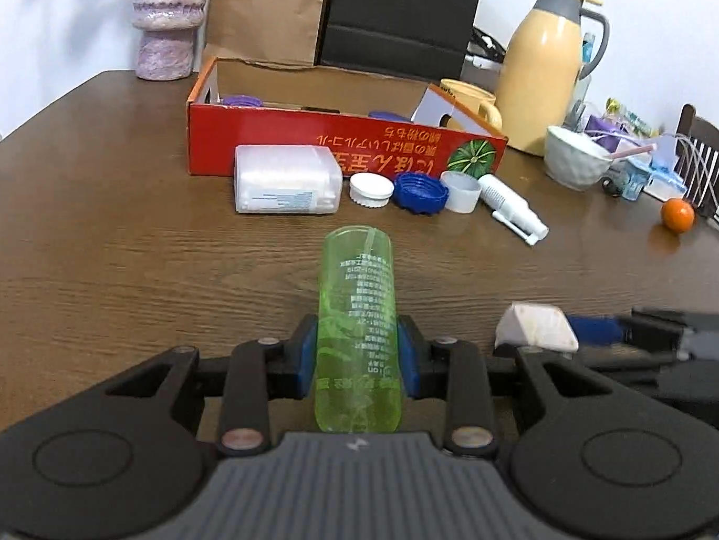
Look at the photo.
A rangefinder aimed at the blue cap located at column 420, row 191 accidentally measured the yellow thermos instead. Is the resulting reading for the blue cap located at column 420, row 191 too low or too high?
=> too high
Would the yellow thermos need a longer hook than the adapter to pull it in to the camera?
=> yes
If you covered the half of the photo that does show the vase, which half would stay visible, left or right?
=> right
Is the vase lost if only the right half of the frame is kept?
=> yes
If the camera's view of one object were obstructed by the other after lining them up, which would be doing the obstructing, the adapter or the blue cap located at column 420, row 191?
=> the adapter
